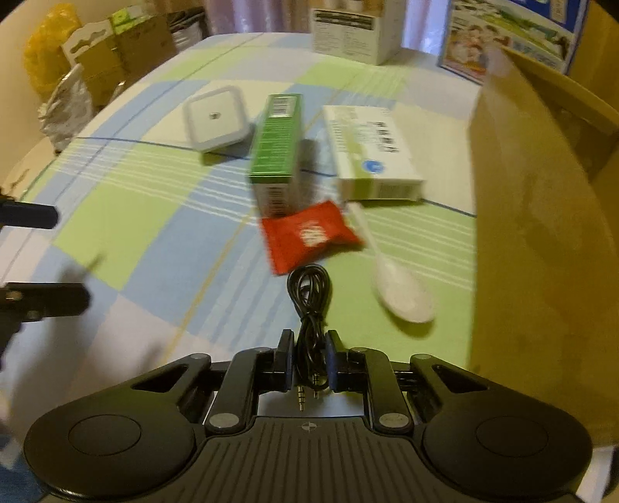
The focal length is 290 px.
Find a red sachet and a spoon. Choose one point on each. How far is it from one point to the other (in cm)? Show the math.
Red sachet: pixel (300, 236), depth ≈ 20.2 cm
Spoon: pixel (402, 292), depth ≈ 18.4 cm
Offset across the image ≈ 7.8 cm
Depth offset = 20.2 - 18.4 = 1.8 cm
Total distance = √(offset across the image² + depth offset²) = √(7.8² + 1.8²) = 8.0 cm
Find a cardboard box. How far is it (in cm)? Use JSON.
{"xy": [368, 35], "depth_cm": 34.6}
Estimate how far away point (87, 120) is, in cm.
77.7
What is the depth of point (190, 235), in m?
0.228
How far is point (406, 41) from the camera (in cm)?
97.4
